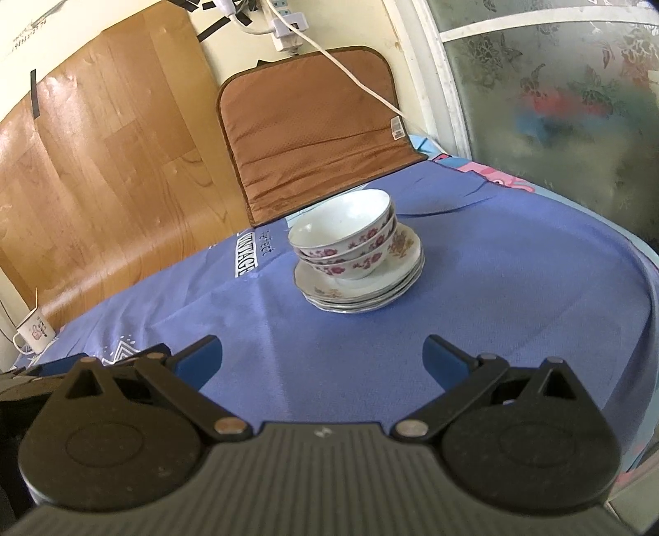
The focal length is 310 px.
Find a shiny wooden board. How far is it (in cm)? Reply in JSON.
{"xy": [120, 181], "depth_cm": 53.7}
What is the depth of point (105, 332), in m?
0.409
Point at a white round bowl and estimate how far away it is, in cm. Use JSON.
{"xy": [351, 218], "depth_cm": 27.1}
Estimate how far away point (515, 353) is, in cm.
17.1
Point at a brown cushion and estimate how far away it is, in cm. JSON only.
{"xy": [305, 136], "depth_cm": 58.3}
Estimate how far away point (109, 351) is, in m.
0.354
